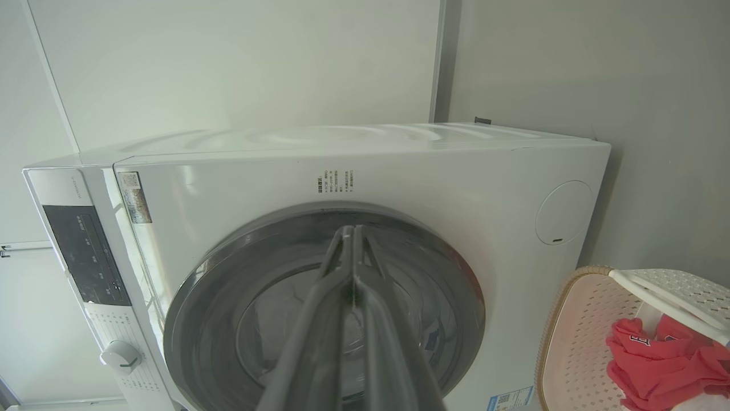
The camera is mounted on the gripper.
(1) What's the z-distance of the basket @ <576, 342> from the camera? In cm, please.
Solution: ~42.6 cm
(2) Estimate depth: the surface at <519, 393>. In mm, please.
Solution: ~624 mm
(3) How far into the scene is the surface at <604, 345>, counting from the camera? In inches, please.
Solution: ~16.5 in
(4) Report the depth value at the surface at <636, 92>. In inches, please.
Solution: ~15.8 in
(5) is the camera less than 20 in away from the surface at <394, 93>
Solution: nope
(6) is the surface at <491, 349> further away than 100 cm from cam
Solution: nope
